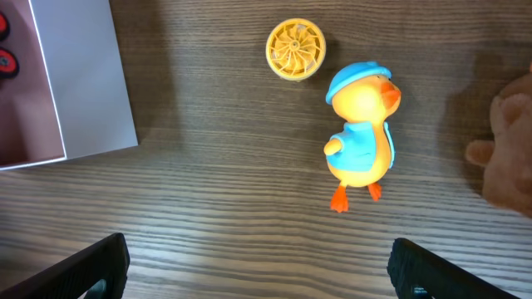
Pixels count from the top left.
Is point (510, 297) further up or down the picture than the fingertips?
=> down
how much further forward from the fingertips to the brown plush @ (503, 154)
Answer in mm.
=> 116
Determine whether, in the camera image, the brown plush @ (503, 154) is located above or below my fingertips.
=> above
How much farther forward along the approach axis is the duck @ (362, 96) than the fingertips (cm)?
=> 13.3
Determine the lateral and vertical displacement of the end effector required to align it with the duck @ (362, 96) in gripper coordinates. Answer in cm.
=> 7.5 to the right, 2.2 up
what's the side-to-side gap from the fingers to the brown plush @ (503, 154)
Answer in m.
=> 0.186 to the right
